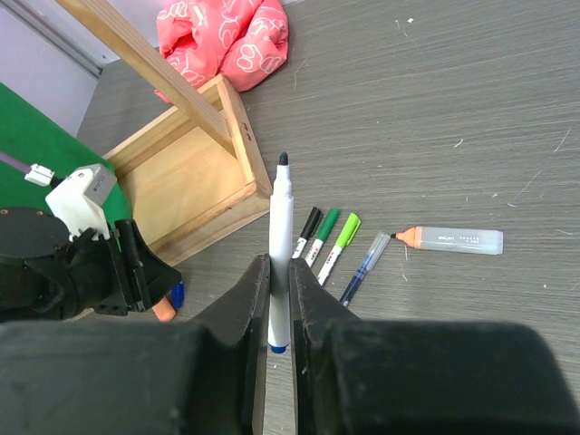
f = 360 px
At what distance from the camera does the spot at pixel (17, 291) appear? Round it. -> 26 cm
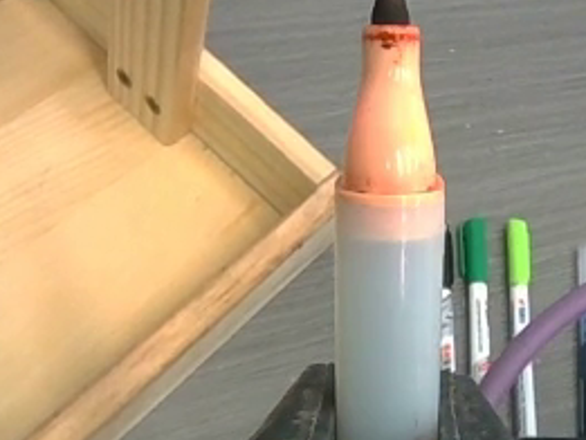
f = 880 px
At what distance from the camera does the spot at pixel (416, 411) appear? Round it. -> 11 cm
